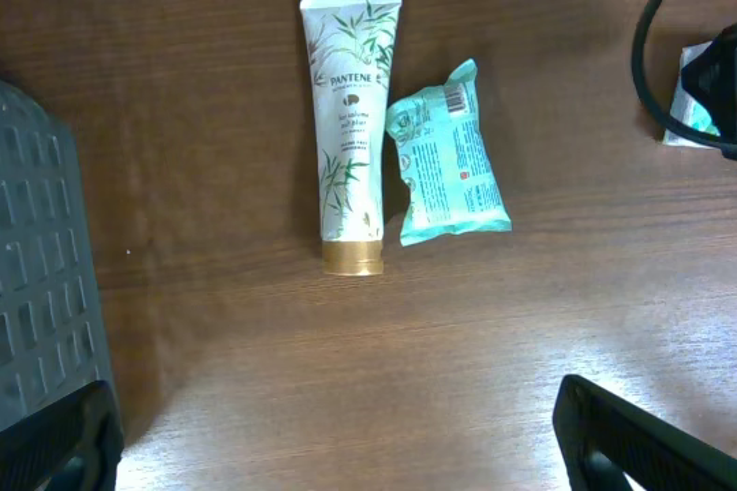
> Which should be considered farther from the gripper's fingertips, the teal wipes pack or the white Pantene tube?
The white Pantene tube.
> Which horizontal direction does the grey slatted basket @ <3, 329> take toward the white Pantene tube in this image, right or left?
Right.
